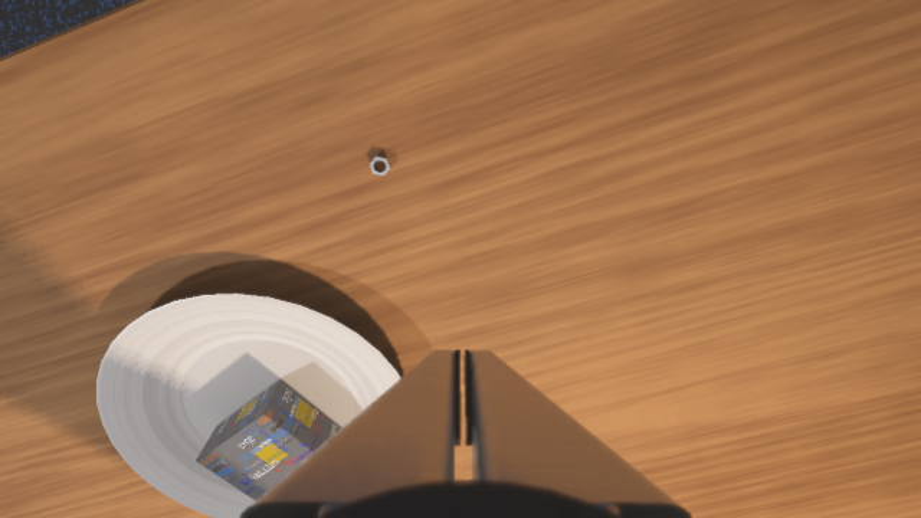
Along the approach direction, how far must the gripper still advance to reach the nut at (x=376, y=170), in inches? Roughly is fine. 6 inches from the fingertips.
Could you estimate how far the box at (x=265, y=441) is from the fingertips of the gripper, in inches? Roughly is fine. 9 inches from the fingertips.
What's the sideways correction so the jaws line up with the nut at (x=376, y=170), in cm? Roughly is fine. It comes to 5 centimetres left.
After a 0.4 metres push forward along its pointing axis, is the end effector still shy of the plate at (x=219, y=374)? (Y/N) N
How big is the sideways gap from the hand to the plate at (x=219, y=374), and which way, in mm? My estimate is 162 millimetres left.
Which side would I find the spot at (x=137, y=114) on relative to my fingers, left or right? The spot at (x=137, y=114)? left.
